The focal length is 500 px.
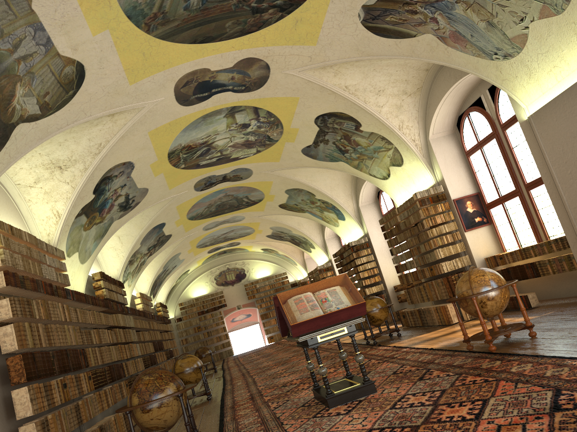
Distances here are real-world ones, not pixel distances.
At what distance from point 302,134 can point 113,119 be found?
660 centimetres

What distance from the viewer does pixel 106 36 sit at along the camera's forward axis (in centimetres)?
882

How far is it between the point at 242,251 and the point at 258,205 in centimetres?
1433

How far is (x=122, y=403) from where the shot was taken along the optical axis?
17377 mm

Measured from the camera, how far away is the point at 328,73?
41.9 feet

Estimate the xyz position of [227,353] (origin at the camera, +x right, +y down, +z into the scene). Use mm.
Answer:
(-4393, 9267, 36233)

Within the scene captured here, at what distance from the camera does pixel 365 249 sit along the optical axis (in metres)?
22.9

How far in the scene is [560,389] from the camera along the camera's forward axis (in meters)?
5.15

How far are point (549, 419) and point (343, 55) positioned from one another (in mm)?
9376

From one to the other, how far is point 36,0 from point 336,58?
22.1ft

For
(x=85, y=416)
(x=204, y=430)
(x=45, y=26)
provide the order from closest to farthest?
(x=45, y=26)
(x=204, y=430)
(x=85, y=416)

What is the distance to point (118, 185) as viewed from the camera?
48.0 ft

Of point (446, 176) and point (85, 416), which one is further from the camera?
point (446, 176)

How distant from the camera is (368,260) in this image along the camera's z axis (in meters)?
21.9

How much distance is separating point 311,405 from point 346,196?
1458 cm

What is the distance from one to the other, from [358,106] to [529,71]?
5094 mm

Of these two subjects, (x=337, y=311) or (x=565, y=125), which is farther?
(x=565, y=125)

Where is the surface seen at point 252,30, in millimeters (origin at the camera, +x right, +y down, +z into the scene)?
(-754, -4135, 10528)

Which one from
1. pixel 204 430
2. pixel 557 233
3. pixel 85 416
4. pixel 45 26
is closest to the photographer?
pixel 45 26

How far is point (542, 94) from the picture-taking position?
9.77 meters

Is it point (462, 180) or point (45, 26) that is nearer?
point (45, 26)

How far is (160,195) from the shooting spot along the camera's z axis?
18.2 m

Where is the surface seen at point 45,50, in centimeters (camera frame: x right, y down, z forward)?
(-394, -285, 812)
